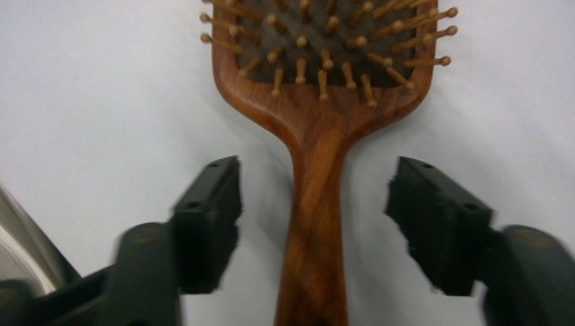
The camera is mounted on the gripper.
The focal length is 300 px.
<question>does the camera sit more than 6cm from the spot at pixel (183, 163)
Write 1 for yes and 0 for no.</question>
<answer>1</answer>
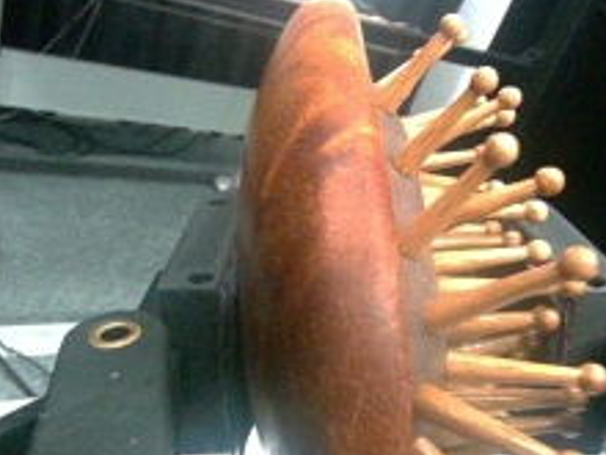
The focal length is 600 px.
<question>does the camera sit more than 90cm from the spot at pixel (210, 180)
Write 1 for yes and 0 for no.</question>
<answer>1</answer>
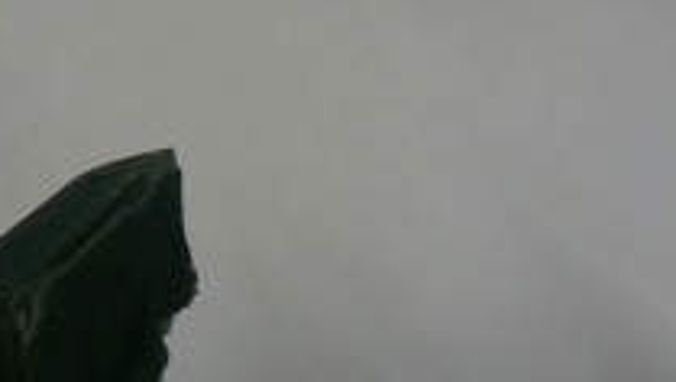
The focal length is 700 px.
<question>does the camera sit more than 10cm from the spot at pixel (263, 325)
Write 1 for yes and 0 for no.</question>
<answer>1</answer>
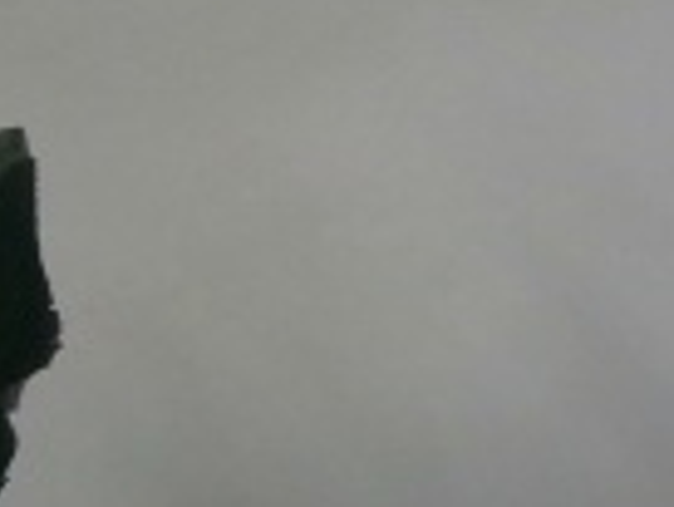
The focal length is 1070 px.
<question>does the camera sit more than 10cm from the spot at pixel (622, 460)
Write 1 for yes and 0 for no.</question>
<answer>1</answer>
